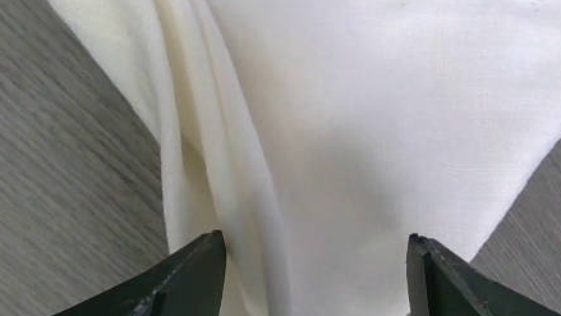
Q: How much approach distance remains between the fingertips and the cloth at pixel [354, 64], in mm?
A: About 76 mm.
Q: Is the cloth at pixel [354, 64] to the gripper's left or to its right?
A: Right.
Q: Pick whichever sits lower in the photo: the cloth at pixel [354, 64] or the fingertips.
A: The fingertips.
